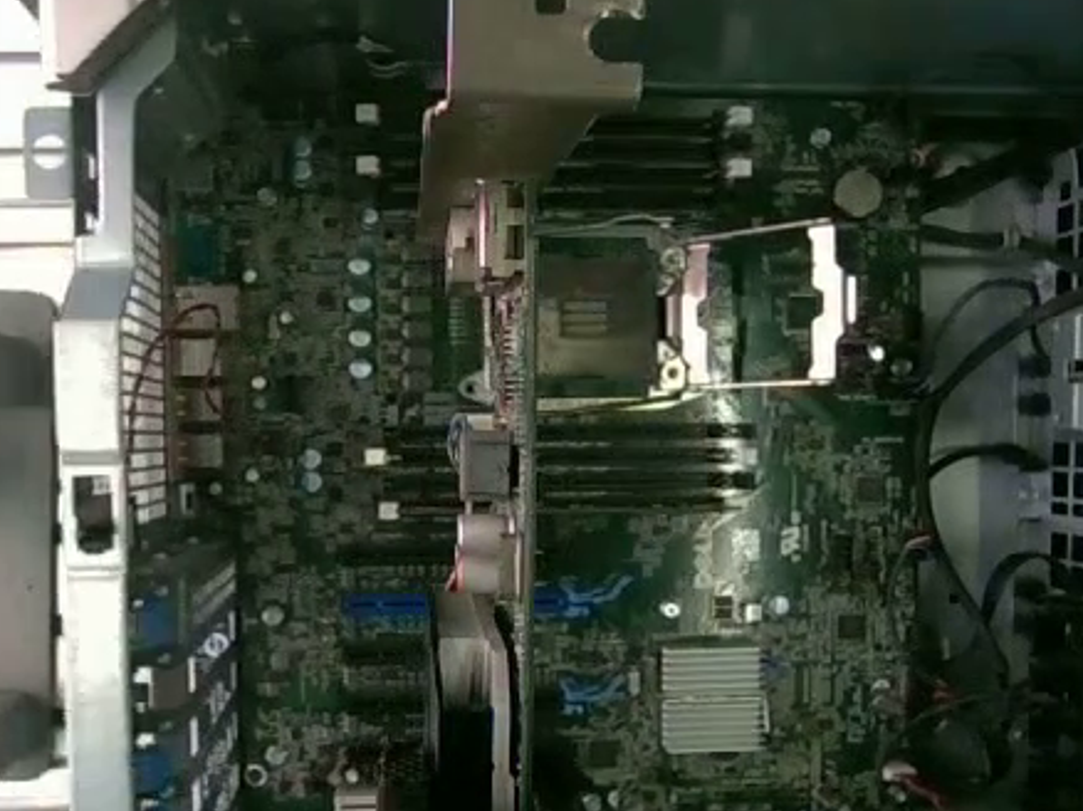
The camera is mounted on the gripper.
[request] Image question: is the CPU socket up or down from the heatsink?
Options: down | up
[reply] up
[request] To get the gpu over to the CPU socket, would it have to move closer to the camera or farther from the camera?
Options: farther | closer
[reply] farther
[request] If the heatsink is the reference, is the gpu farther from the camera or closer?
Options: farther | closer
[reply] closer
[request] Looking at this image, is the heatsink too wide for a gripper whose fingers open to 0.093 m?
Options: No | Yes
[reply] No
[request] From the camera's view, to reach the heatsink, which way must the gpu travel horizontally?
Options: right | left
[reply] right
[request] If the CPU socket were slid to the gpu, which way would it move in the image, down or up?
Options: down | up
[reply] down
